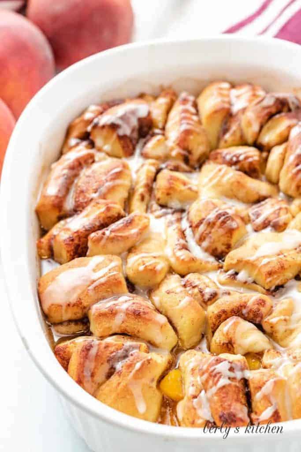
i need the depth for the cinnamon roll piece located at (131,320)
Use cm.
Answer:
50.2 cm.
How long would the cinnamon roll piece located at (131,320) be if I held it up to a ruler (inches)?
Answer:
1.7 in.
